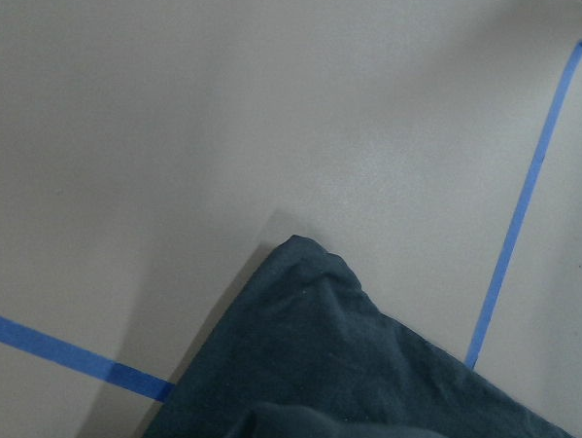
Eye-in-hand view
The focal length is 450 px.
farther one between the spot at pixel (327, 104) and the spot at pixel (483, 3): the spot at pixel (483, 3)
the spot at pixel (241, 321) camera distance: 23 centimetres
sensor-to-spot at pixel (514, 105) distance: 32 centimetres
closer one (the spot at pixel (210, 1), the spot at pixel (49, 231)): the spot at pixel (49, 231)
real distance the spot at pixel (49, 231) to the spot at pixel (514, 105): 31 centimetres
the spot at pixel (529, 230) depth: 32 centimetres
